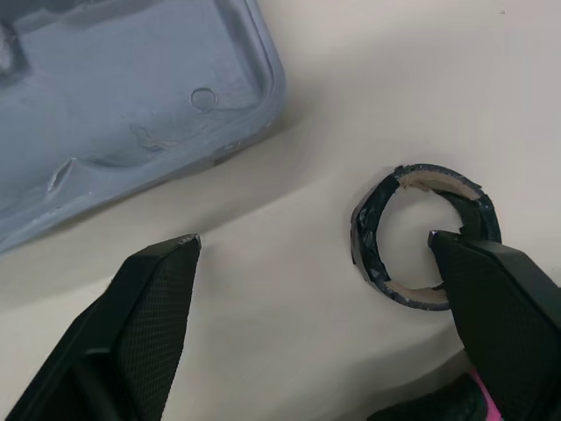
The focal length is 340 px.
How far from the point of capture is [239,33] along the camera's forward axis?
4.34 inches

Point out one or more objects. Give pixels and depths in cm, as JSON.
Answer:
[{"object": "tape roll", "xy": [366, 239], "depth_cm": 9.6}]

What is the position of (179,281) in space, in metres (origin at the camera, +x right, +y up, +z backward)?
(-0.025, -0.017, -0.083)

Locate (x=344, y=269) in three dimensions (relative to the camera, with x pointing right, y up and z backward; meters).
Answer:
(0.020, -0.019, -0.112)

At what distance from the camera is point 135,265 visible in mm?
71

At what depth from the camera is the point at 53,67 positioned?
0.109 metres

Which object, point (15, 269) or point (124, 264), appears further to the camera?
point (15, 269)

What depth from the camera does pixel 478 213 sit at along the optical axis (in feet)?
0.335

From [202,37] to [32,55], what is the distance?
55 millimetres

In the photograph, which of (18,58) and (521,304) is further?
(18,58)

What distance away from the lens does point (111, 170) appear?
9.2cm

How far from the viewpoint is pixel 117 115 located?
10.9 cm

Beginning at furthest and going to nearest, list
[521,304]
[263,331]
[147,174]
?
[263,331], [147,174], [521,304]

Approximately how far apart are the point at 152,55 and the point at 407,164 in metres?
0.091

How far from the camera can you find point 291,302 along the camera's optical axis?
11.0cm

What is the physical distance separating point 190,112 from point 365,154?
0.058 meters

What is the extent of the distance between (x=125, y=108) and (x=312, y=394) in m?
0.111

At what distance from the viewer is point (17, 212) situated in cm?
9.1
